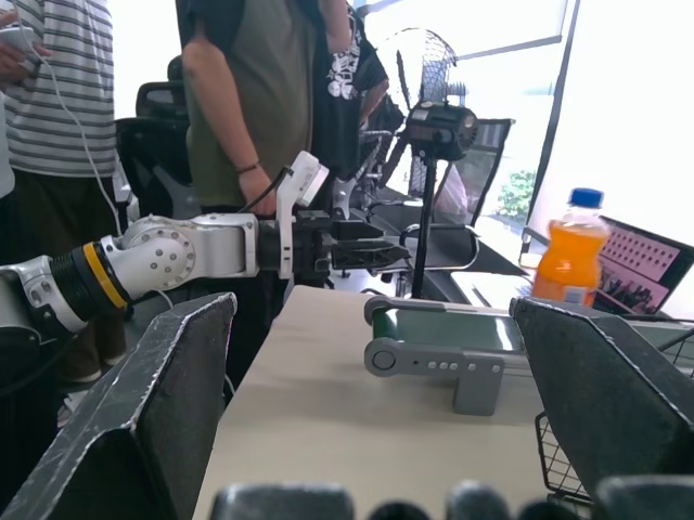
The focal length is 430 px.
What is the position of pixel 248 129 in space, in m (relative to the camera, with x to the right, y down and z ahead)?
(-0.213, -0.298, 0.971)

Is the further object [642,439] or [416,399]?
[416,399]

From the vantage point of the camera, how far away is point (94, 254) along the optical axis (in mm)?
353

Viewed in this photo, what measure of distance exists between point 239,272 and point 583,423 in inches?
14.07

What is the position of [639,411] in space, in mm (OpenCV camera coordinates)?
(45, 23, 64)

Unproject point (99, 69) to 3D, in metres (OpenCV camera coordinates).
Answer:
(-0.689, -0.540, 1.194)

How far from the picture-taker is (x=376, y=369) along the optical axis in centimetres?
41.1

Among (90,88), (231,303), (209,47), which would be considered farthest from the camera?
(90,88)

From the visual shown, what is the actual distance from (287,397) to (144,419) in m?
0.389

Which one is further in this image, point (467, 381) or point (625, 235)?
point (625, 235)

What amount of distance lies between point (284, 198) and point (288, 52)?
69.7 cm

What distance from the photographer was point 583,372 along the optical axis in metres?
0.076

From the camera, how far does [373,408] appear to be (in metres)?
0.428

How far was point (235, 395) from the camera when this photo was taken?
41.5 cm

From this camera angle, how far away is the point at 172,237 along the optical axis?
366 millimetres

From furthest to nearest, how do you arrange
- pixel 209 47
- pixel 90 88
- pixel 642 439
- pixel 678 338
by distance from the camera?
pixel 90 88, pixel 209 47, pixel 678 338, pixel 642 439

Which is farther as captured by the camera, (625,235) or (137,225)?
(625,235)

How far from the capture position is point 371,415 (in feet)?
1.375

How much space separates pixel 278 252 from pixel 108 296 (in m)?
0.149

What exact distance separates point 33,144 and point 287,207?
1.121 m

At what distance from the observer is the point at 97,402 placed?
0.060 metres

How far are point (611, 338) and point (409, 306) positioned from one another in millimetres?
412

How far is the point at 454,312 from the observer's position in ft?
1.588
